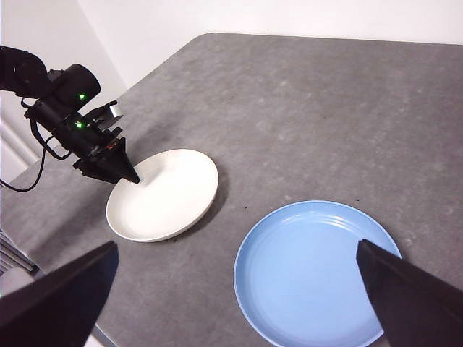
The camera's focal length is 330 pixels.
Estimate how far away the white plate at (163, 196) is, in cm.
55.1
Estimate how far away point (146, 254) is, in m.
0.51
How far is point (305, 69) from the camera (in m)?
0.74
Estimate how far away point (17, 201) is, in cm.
68.6
